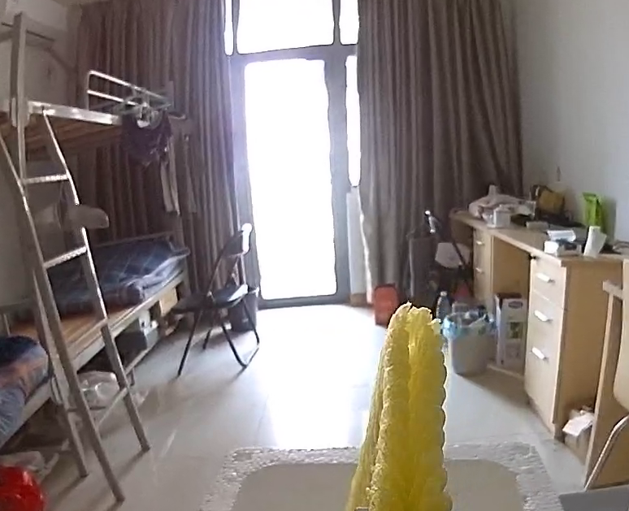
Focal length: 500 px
Would you say the spot at 352,237 sits under 5m away from the camera? Answer in JSON.
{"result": true}
Quick one: depth of the spot at 439,102 in metres? Answer in JSON.
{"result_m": 3.49}
I want to know how far the spot at 279,310 is from the camera. (Unit: metres) Answer in JSON.
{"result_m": 3.80}
distance camera the spot at 466,144
(Unit: metres) Answer in JSON.
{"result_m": 3.54}
Where along the depth axis is the spot at 36,392, counting from the camera in metres? Answer in JSON.
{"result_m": 1.54}
